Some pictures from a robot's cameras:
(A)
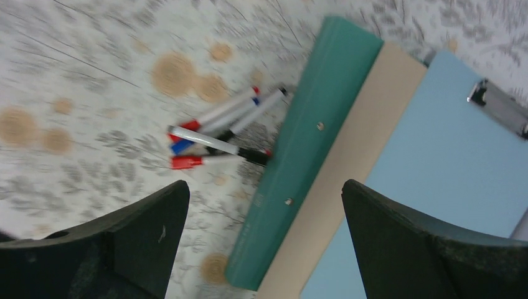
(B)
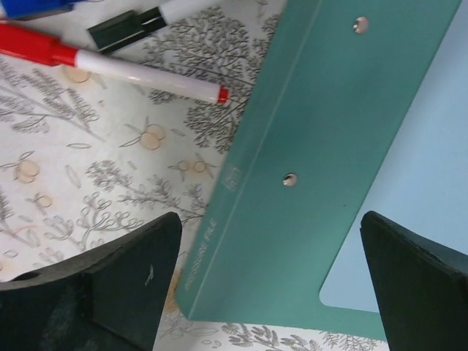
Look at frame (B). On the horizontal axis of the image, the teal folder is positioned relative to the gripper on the right.
